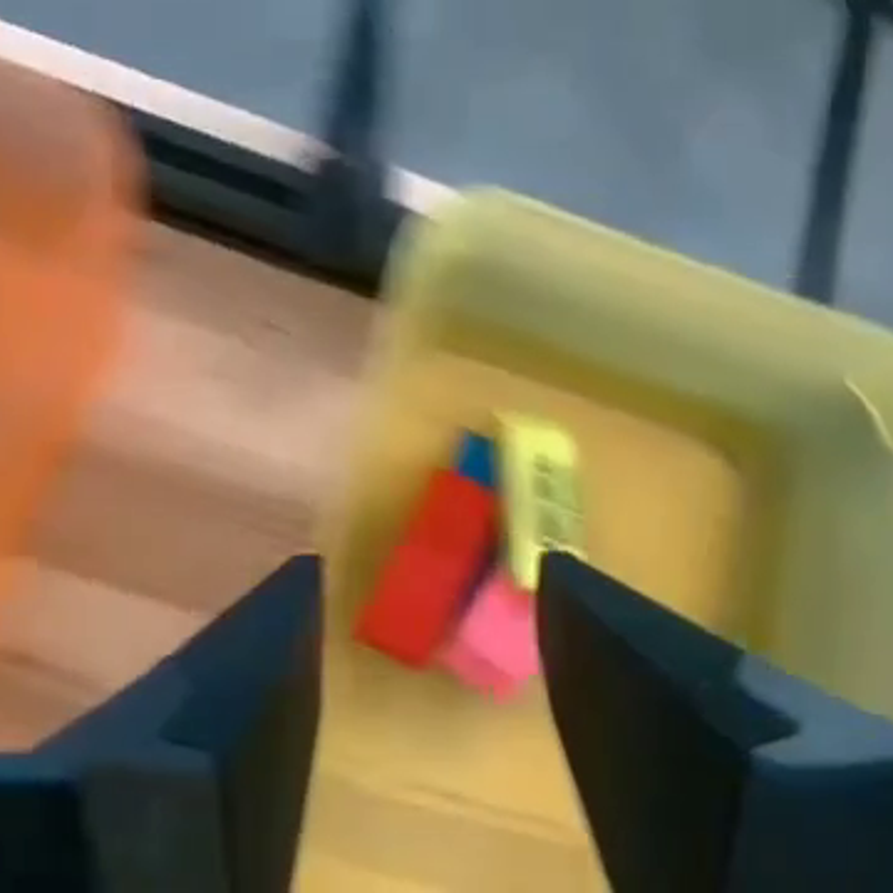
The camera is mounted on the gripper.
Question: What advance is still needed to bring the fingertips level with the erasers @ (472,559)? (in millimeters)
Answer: 81 mm in the pointing direction.

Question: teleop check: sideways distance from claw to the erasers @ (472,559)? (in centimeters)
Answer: Best guess: 1.6 cm right.

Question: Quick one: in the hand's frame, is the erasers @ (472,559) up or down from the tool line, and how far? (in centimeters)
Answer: Move 4.0 cm down.

